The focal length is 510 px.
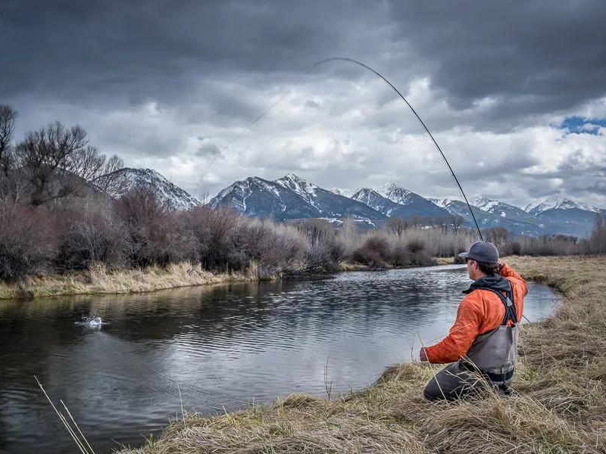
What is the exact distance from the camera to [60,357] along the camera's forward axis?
12626 mm

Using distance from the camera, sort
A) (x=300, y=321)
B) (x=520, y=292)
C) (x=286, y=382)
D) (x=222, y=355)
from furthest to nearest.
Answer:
(x=300, y=321), (x=222, y=355), (x=286, y=382), (x=520, y=292)

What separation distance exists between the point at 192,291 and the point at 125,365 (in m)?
17.7

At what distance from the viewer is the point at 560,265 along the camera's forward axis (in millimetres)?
53153

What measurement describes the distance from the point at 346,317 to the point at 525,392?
14.3m

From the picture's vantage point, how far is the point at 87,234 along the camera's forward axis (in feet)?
95.2

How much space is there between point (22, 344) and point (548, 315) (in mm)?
17568

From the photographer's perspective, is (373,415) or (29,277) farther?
(29,277)

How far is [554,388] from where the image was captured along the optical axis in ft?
18.0

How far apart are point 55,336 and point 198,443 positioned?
12.1m

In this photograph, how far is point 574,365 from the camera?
810cm

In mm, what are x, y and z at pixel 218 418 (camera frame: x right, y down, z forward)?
(-1134, 2567, 6748)

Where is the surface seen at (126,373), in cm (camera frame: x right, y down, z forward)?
(-401, 332, 1133)

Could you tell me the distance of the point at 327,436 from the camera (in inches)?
170

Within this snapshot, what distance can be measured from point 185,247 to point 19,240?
461 inches

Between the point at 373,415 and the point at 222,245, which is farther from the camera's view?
the point at 222,245

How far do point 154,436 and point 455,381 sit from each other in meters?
4.65

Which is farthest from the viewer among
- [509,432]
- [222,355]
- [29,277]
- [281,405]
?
[29,277]

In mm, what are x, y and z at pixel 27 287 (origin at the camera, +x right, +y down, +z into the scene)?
(-13711, 3003, 24791)

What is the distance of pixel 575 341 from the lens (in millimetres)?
9912

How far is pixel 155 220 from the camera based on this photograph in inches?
1344

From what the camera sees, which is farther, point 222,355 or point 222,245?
point 222,245

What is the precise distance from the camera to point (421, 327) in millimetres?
17570
